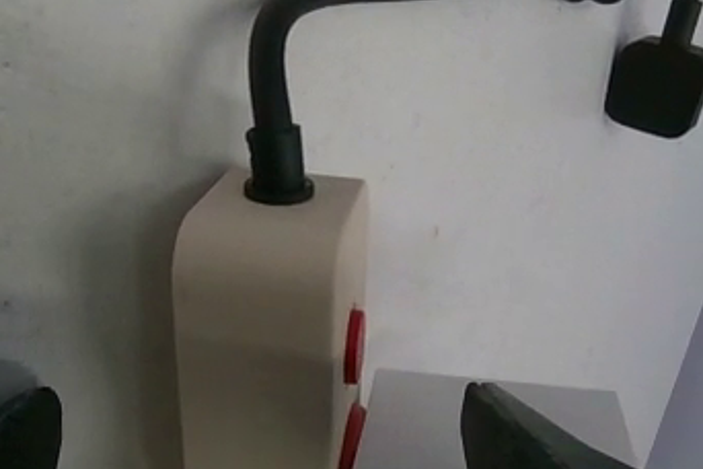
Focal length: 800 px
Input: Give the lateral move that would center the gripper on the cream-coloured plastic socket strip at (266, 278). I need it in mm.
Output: 2 to the right
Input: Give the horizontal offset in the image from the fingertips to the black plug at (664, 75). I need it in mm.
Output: 151 to the right
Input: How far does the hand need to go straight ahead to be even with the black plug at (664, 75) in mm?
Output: 183
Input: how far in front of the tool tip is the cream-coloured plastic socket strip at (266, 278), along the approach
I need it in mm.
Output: 5
